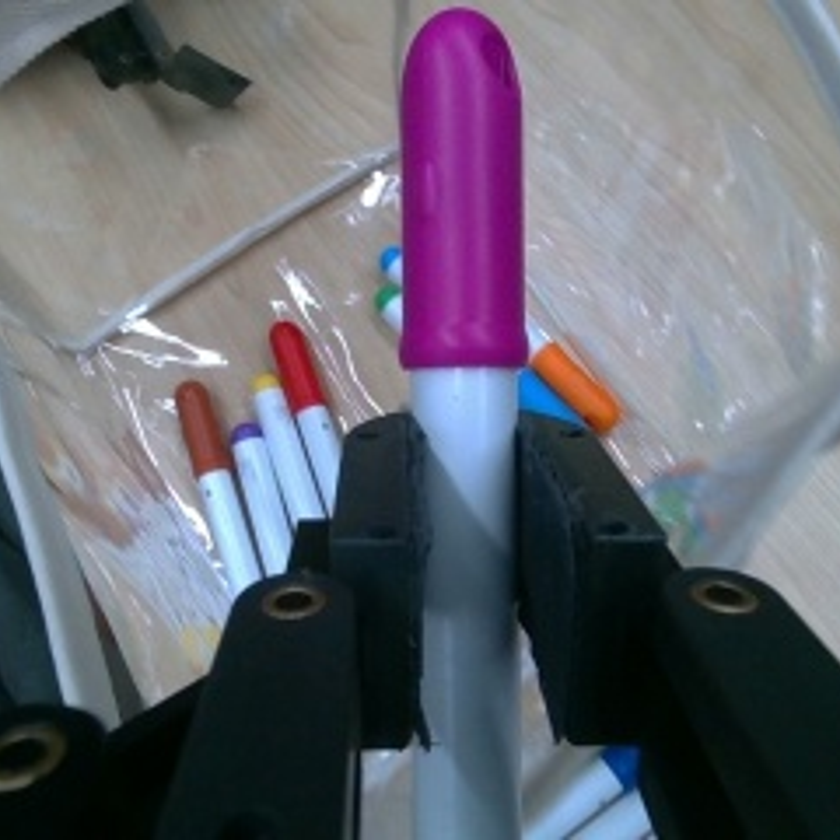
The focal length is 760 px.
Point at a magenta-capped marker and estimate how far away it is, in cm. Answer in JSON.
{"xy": [460, 92], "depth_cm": 10.3}
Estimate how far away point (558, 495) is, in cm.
8.3
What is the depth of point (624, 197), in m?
0.380
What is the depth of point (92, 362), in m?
0.366
